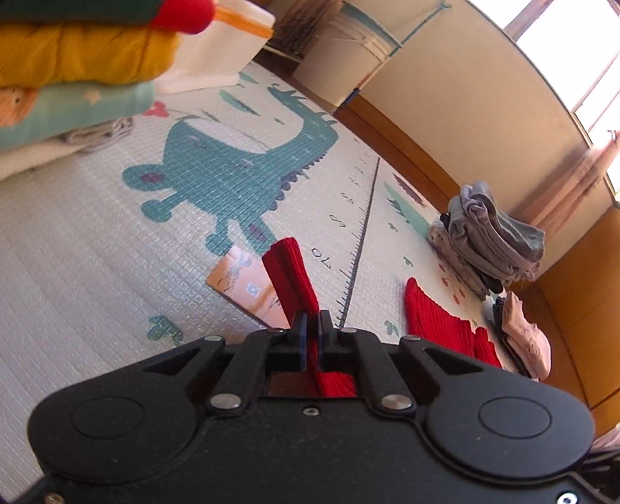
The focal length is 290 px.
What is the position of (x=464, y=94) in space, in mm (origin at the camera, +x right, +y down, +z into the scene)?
(819, -840, 1227)

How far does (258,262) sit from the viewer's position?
0.265 m

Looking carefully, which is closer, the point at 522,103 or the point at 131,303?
the point at 131,303

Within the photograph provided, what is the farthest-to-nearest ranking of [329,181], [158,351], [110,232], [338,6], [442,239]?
[338,6] → [442,239] → [329,181] → [110,232] → [158,351]

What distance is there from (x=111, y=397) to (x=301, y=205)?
349 mm

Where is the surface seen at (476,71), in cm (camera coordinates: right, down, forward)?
(87.9, -95.6, 113.8)

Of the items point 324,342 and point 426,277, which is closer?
point 324,342

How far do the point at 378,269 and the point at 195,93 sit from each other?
0.420m

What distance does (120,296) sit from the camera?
160mm

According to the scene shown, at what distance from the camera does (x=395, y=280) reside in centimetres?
42.0

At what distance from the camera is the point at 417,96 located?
1.308m

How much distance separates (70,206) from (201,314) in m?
0.139

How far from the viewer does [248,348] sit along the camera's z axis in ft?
0.288

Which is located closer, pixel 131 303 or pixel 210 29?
pixel 131 303

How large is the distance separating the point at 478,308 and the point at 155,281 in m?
0.684

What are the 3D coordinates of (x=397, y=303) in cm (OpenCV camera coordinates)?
(11.7, 7.3, 37.9)

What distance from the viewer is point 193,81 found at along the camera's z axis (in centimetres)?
41.2

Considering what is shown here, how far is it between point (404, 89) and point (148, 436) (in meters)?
1.635

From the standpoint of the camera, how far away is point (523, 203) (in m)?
1.392

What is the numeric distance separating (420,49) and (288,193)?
1.374 m

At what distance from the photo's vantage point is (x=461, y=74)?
1.172 metres

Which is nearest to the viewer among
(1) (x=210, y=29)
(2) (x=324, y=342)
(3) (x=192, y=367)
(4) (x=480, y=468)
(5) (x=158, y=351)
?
(4) (x=480, y=468)

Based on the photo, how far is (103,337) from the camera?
0.447ft
